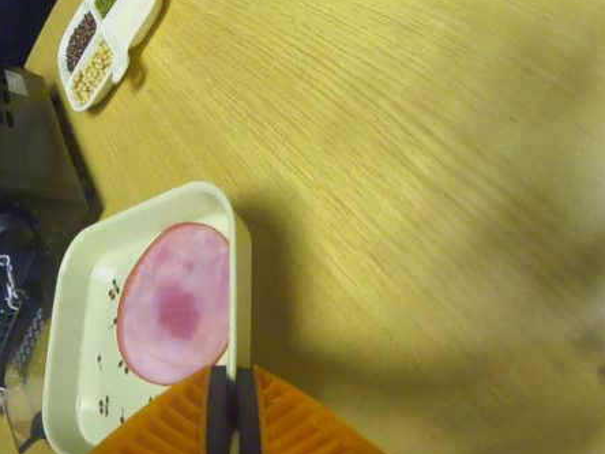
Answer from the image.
the wooden table at [500, 94] depth from viewpoint ... 173 mm
point [508, 49] z-depth ... 169 mm
est. distance the wooden table at [500, 94] to point [455, 192] ... 53 mm
point [455, 192] z-depth ... 184 mm
